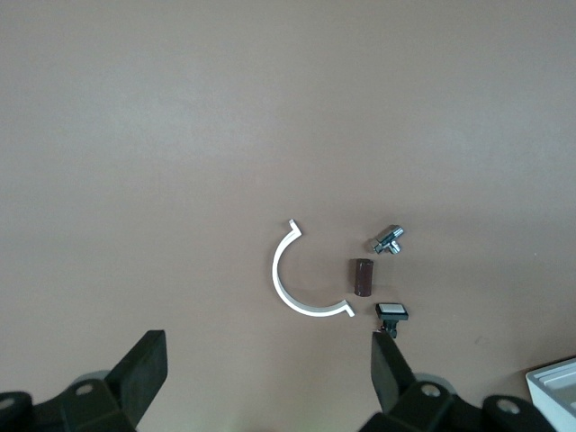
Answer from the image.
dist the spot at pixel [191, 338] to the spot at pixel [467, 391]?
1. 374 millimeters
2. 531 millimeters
2

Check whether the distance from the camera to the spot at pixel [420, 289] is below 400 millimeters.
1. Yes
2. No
2

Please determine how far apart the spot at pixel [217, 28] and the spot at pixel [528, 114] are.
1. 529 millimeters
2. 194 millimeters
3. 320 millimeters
1

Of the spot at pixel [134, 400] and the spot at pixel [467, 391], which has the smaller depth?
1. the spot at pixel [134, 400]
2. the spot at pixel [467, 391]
1

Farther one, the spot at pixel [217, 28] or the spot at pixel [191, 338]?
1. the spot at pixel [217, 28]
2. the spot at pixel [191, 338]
2

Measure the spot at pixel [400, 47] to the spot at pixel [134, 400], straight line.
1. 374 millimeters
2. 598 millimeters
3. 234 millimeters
2

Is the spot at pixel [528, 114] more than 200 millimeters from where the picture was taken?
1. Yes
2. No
1

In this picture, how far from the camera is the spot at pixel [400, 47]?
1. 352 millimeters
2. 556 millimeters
2

